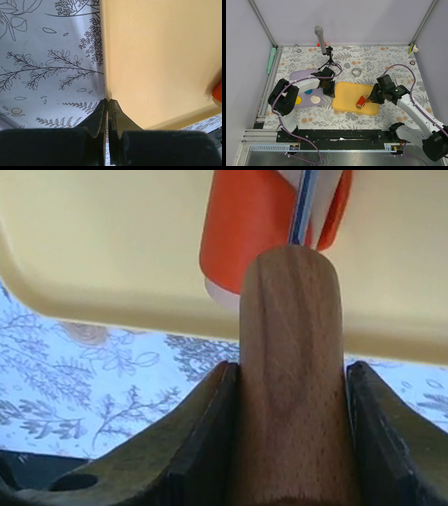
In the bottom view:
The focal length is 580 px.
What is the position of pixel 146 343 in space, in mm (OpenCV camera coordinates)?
(-43, 3, 340)

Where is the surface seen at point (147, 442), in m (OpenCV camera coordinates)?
(-0.012, 0.016, 0.095)

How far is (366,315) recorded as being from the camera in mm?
253

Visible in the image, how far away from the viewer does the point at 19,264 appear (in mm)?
354

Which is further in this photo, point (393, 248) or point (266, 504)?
point (393, 248)

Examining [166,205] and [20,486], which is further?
[20,486]

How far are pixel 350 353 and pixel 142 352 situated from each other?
0.440ft

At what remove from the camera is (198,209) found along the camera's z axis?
269 mm

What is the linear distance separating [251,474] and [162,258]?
0.199 m

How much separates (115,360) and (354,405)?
25.6 centimetres

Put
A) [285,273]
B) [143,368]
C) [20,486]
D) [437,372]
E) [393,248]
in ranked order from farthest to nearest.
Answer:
[20,486], [143,368], [437,372], [393,248], [285,273]

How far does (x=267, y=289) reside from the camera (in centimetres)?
15.0

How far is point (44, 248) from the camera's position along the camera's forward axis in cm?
33.7

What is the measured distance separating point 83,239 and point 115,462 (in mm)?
248

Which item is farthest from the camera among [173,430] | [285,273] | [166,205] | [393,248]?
[166,205]

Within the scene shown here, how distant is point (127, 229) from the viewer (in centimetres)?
29.8

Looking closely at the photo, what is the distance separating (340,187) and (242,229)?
3.8cm

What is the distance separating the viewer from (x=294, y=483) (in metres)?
0.107

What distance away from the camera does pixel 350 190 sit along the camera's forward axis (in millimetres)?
226

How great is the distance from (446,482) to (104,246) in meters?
0.265

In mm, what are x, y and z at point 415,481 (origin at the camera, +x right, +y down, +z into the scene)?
(25, 18, 73)

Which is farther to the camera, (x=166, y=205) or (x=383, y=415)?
(x=166, y=205)

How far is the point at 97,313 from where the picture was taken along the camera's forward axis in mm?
339
